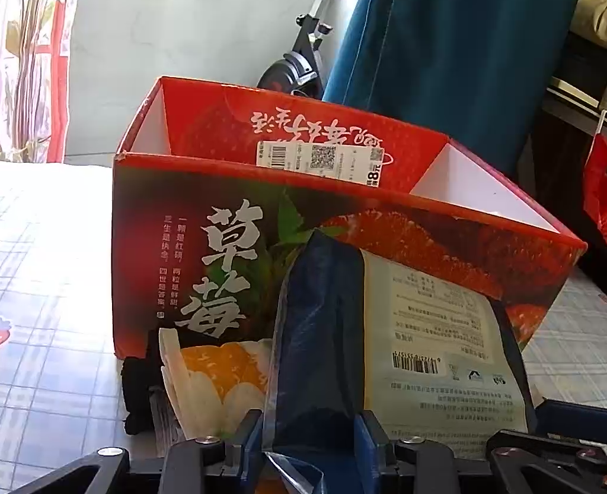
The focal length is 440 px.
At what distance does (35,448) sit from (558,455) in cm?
24.7

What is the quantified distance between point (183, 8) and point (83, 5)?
0.446 meters

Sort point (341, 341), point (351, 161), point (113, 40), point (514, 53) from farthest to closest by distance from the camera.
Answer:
point (113, 40), point (514, 53), point (351, 161), point (341, 341)

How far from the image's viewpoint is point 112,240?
206mm

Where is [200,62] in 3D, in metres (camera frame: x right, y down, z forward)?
(-0.471, -0.870, 1.908)

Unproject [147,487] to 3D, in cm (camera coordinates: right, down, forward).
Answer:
(-3.5, 5.2, 8.3)

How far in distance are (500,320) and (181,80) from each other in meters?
0.330

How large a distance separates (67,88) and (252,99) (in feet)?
2.324

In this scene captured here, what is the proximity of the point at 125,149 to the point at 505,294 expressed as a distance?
250 millimetres

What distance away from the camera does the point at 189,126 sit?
1.307ft

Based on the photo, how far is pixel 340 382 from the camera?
0.158 metres

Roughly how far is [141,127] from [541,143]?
76.8 cm

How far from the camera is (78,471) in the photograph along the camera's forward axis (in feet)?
0.251

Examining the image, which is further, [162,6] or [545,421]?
[162,6]

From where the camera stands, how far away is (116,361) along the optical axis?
0.246 m

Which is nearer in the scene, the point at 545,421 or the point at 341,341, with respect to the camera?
the point at 341,341

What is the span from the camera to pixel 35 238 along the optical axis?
0.334m

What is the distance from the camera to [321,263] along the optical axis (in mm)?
196

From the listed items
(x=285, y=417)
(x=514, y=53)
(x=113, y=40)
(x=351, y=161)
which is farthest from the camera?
(x=113, y=40)

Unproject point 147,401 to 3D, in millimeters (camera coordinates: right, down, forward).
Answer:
(-78, 74, 201)

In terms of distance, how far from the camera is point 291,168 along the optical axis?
438mm

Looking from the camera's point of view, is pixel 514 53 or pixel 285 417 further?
pixel 514 53

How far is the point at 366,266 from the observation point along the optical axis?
0.207m
